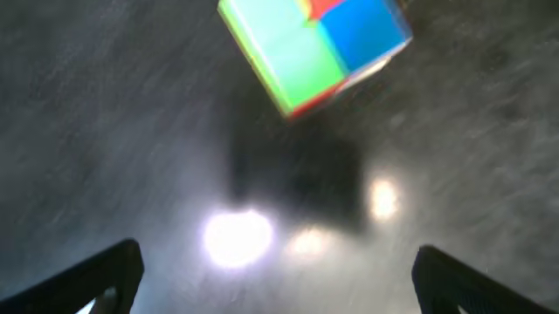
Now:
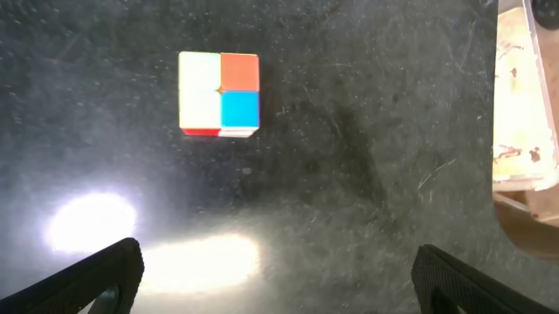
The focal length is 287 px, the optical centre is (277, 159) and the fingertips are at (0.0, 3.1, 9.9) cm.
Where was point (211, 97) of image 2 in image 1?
[304, 37]
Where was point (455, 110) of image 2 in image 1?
out of view
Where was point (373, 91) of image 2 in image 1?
out of view
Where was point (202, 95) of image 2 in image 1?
[288, 41]
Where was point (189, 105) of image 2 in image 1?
[280, 67]
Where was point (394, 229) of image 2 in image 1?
out of view
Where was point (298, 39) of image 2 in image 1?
out of view
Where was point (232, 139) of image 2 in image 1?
[357, 88]
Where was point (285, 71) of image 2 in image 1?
out of view
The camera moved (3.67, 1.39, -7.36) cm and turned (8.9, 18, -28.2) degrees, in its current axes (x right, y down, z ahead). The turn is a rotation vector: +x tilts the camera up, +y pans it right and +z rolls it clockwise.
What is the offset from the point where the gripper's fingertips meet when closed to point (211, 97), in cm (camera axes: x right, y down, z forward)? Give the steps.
In image 1: (304, 37)
Lens distortion: small
With the camera's turn undone = (304, 37) rotated by (-8.9, -18, 28.2) degrees = (259, 90)
Parallax in x = 259 - 211 = 48 px
Pixels from centre = 259 - 277 = -18 px
Depth = (focal length * move right - pixels from centre * move ahead) / parallax = (287 * 3.67 - (-18) * (-7.36)) / 48 = (1053.29 - 132.48) / 48 = 920.81 / 48 = 19.2 cm
Right of the camera = (x - centre x) * depth / focal length = (211 - 277) * 19.2 / 287 = -4.4 cm
Down from the camera = (y - centre y) * depth / focal length = (97 - 159) * 19.2 / 287 = -4.1 cm
Offset = (right, down, depth) - fingertips = (-4.4, -4.1, 19.2) - (0.0, 3.1, 9.9) = (-4.4, -7.2, 9.3) cm
Would closing now pinch that exact spot? no
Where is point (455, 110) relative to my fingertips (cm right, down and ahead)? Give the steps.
In image 1: out of view, so can't triangulate
Depth: about 28.1 cm
Right of the camera: about 17.6 cm
Down from the camera: about -4.9 cm
Offset = (right, down, depth) - fingertips = (17.6, -4.9, 28.1) - (0.0, 3.1, 9.9) = (17.6, -8.0, 18.2) cm
Would closing now pinch that exact spot? no
